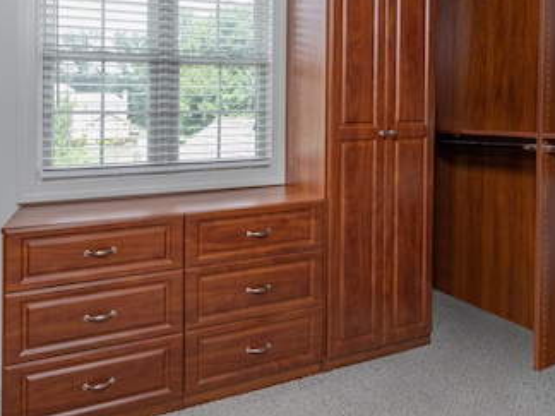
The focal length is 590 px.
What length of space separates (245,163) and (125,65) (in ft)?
2.73

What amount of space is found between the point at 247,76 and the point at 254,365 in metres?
1.62

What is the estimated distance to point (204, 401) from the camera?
8.71ft

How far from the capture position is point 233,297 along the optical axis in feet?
8.82

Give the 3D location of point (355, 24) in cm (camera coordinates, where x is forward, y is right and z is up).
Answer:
(293, 39, 91)

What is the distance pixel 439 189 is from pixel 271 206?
1813 mm

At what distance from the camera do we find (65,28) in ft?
9.56

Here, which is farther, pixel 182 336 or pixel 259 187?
pixel 259 187

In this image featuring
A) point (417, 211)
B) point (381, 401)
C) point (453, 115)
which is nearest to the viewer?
point (381, 401)

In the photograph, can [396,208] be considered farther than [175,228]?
Yes

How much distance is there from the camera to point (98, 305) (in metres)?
2.39

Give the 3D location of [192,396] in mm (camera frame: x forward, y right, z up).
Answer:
(2620, -378, -844)

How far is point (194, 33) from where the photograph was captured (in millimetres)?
3211

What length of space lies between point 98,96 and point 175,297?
115cm

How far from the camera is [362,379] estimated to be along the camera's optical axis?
114 inches

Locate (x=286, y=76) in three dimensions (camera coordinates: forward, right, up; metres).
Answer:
(3.41, 0.06, 0.76)

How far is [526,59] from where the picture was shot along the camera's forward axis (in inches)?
132

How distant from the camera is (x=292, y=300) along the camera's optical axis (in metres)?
2.86

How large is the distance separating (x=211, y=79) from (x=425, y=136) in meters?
1.21

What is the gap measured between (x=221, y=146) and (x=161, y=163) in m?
0.37

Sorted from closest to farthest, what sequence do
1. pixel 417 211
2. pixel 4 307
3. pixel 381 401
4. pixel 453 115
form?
pixel 4 307 → pixel 381 401 → pixel 417 211 → pixel 453 115

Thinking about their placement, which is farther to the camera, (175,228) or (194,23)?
(194,23)

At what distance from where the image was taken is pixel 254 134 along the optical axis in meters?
3.43
